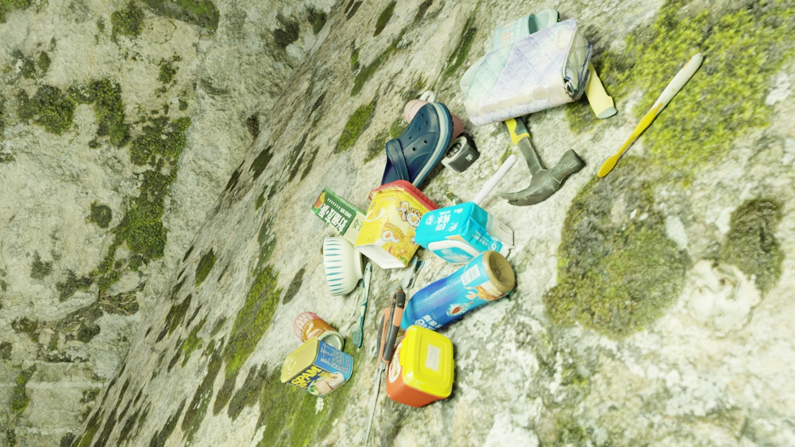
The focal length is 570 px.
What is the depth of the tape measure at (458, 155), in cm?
103.7
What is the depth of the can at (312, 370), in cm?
98.5
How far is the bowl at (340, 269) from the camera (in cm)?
111.1
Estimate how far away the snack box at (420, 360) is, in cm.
77.6
